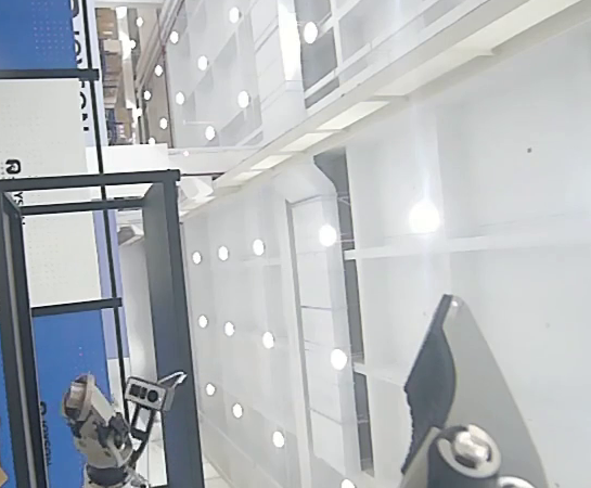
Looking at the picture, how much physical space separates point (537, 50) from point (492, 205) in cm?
89.4

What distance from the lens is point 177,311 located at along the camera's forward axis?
3.435 feet

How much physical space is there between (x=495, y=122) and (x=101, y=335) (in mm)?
2768

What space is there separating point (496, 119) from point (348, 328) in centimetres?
227.9

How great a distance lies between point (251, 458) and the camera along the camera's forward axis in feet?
19.210

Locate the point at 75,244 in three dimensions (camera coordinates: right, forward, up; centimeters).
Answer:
(-133.7, 301.5, 0.5)

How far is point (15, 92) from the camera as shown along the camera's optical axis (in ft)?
9.542

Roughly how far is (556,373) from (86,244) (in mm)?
2775

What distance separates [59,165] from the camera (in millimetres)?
2996

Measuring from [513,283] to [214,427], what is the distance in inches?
174.05

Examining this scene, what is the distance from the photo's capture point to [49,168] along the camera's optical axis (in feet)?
9.733

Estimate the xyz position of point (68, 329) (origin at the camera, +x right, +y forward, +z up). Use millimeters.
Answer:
(-1375, 2973, -517)

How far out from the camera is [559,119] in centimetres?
310.2

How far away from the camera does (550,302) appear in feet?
10.181

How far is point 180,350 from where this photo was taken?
1.052 metres

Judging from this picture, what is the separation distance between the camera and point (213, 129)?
235.87 inches

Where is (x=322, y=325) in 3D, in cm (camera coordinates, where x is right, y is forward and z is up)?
(27.6, 548.1, -84.6)
